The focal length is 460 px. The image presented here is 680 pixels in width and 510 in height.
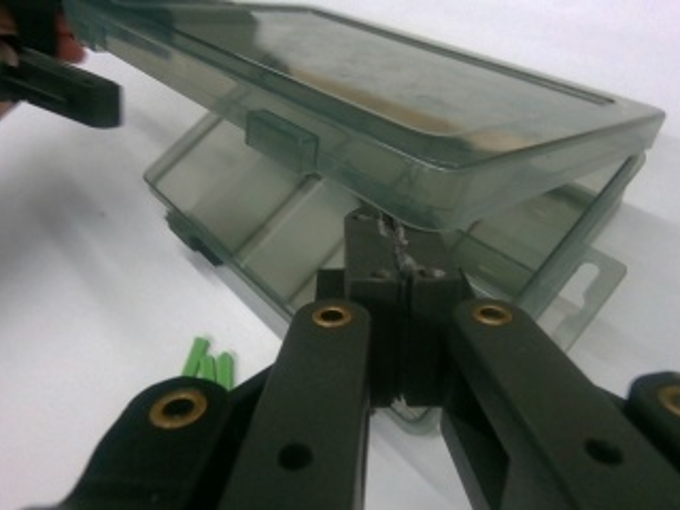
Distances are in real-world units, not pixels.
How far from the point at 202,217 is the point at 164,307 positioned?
0.059m

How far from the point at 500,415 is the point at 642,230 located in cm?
16.9

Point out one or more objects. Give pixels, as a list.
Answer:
- lifted lid (379,96)

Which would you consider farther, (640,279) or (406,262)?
(640,279)

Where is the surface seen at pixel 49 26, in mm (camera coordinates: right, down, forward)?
(-151, -119, 243)

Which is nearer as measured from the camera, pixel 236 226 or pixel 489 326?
pixel 489 326

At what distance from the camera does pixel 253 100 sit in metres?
0.125

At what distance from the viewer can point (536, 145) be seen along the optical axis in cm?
9.6

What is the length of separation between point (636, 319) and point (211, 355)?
18.5 centimetres

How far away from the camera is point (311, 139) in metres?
0.102

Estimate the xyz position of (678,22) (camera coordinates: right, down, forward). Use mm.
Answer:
(171, -118, 228)

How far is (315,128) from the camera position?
0.102 m

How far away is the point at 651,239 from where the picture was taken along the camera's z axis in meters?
0.185

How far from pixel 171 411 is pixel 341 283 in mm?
43

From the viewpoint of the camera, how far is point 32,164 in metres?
0.379

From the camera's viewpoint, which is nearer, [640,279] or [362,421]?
[362,421]

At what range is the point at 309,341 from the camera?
6.9 cm

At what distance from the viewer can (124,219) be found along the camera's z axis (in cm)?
30.3
